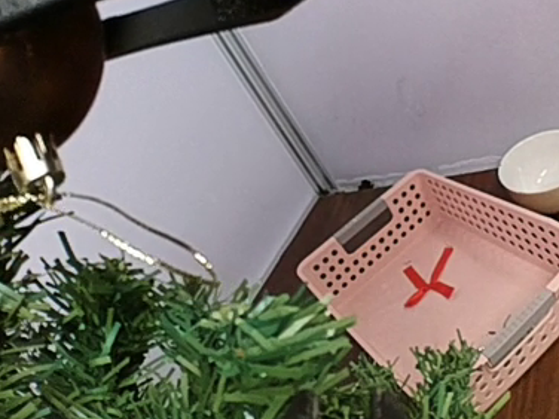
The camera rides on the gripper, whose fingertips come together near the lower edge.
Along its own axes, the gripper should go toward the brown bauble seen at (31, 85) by 2.2 inches to the left and 2.6 inches up.
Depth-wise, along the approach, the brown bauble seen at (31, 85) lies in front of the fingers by 0.4 inches.
